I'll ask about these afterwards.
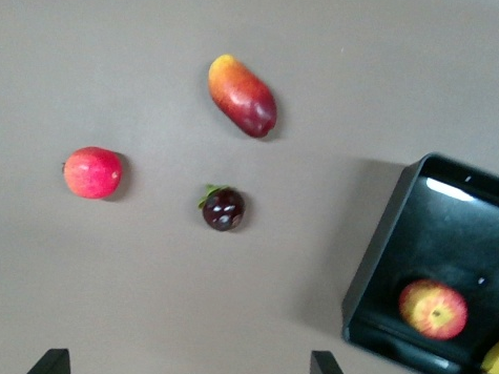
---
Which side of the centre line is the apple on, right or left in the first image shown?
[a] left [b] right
b
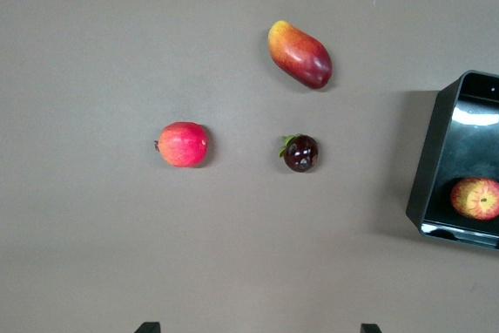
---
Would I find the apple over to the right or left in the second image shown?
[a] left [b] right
b
